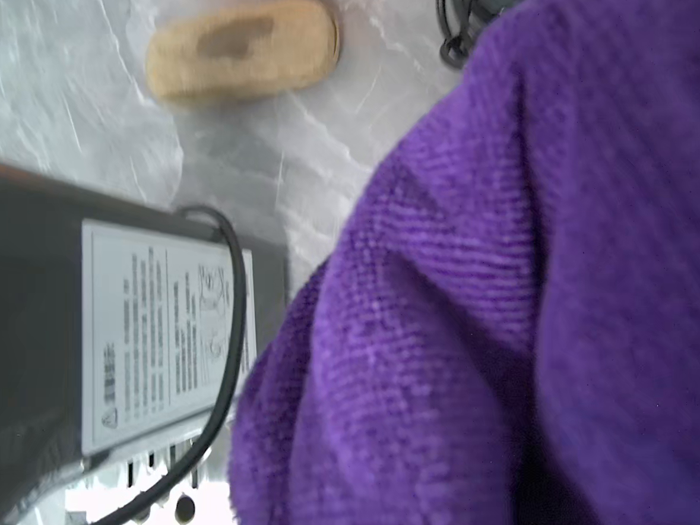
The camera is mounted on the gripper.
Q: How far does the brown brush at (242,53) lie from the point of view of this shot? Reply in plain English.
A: It's roughly 31.3 cm from the lens.
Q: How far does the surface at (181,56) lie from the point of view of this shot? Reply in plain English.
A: It's roughly 33.3 cm from the lens.
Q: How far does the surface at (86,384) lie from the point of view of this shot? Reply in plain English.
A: It's roughly 15.7 cm from the lens.
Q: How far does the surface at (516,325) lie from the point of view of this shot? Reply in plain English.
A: It's roughly 6.0 cm from the lens.
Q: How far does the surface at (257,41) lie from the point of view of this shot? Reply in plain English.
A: It's roughly 30.9 cm from the lens.
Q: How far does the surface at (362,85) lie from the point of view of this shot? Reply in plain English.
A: It's roughly 31.8 cm from the lens.
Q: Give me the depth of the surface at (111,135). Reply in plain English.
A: The depth is 39.7 cm.
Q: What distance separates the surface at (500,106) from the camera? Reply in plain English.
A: Roughly 5.8 cm from the viewpoint.
